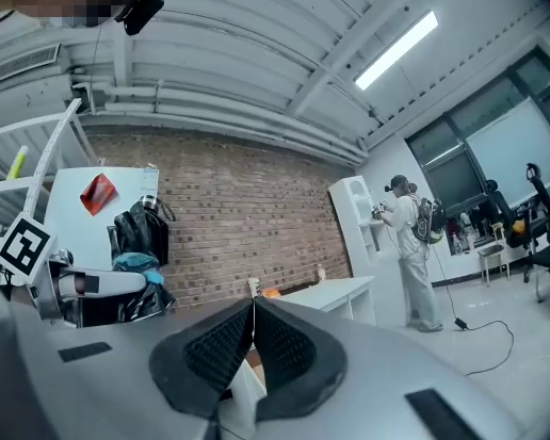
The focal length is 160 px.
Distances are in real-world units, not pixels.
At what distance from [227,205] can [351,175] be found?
8.374ft

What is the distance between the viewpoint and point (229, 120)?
4.835 ft

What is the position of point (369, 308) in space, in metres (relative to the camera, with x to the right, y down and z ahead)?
(0.809, 0.736, 1.186)

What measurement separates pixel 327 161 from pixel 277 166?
117.9cm

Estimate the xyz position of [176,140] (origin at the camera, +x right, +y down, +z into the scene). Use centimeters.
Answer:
(-97.8, -81.8, 134.3)

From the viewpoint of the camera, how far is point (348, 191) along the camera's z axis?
2012 millimetres

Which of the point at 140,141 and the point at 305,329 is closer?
the point at 305,329

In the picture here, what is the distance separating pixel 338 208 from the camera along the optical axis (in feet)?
6.99

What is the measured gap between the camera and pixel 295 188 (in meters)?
1.97

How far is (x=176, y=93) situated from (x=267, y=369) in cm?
175.3

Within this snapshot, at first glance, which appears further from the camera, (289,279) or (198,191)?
(289,279)

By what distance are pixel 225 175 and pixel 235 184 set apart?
0.14 m

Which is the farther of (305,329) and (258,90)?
(258,90)

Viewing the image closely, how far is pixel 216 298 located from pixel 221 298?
0.110ft

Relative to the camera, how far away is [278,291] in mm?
1390

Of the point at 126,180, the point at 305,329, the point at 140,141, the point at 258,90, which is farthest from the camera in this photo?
the point at 258,90

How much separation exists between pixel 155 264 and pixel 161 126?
1.83 metres

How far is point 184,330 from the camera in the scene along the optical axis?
0.191 ft

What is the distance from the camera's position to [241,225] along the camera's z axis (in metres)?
1.43

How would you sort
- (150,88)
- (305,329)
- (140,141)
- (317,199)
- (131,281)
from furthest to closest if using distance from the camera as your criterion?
(317,199), (140,141), (150,88), (131,281), (305,329)

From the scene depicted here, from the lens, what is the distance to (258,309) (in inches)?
3.85

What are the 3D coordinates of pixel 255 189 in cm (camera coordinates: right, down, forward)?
(-20.1, -32.1, 164.0)

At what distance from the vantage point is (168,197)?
3.773ft
